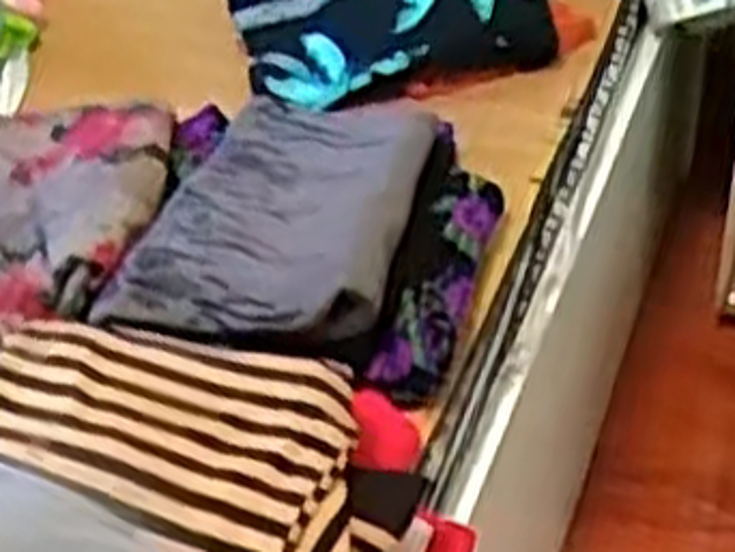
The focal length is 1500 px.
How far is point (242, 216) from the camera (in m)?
0.974
